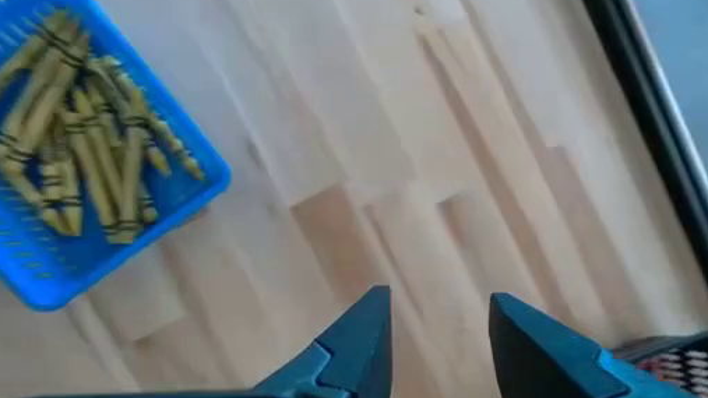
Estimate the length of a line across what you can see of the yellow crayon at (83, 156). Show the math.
Real size ≈ 8.0 cm
Edge pixels: (66, 109), (115, 241)
Size in pixels = √((115 − 66)² + (241 − 109)²) = 141 px
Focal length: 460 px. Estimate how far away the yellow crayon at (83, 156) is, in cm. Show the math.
Distance = focal length × real size ÷ size in pixels = 460 × 8.0 ÷ 141 = 26.1 cm
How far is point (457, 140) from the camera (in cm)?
33.1
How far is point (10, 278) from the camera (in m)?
0.212
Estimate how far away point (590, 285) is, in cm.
35.8
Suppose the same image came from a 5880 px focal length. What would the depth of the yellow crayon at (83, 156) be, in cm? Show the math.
Distance = focal length × real size ÷ size in pixels = 5880 × 8.0 ÷ 141 = 333.6 cm
